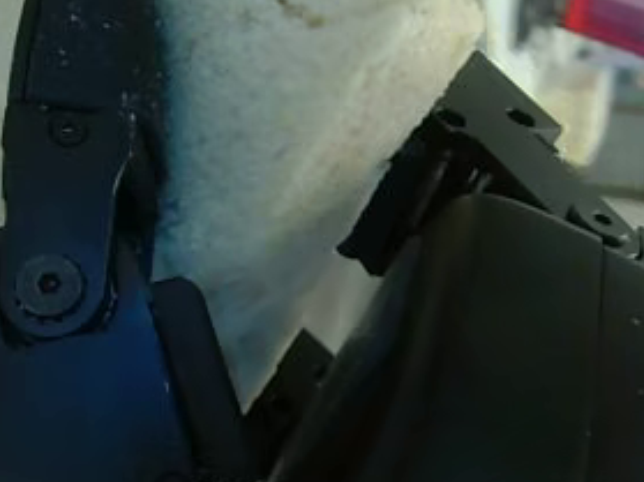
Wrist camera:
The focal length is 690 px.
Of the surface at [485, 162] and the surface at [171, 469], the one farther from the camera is the surface at [485, 162].
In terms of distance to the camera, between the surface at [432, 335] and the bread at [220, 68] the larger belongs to the bread at [220, 68].
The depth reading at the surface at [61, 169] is 78 mm.
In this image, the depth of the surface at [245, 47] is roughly 99 mm.
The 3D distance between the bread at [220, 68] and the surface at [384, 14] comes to 23 mm.
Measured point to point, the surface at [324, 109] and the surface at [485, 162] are 24 mm apart.
